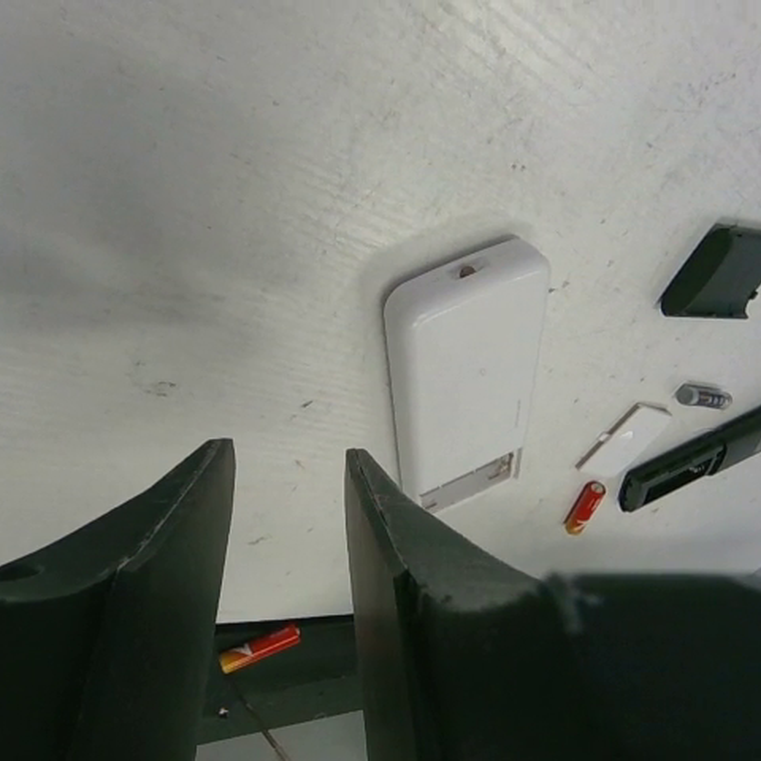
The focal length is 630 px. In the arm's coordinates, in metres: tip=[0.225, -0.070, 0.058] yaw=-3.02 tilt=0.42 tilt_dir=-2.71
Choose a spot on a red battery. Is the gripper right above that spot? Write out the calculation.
Red battery: at (593, 490)
Where the gripper would land: (226, 338)
Error right in the picture ≈ 0.202 m
Error up in the picture ≈ -0.173 m
Picture right, in the arm's axes = (cos(yaw), sin(yaw)) = (cos(-3.02), sin(-3.02)) = (-0.993, -0.121)
Picture up, in the arm's axes = (-sin(yaw), cos(yaw)) = (0.121, -0.993)
Move = error right · picture right + error up · picture up = 0.202 · (-0.993, -0.121) + (-0.173) · (0.121, -0.993) = (-0.222, 0.147) m
New position = tip + move = (0.225, -0.070) + (-0.222, 0.147) = (0.003, 0.077) m
Length of the move = √((-0.222)² + 0.147²) = 0.266 m
Lined up (within 0.02 m)? 0.266 ≥ 0.02, so no
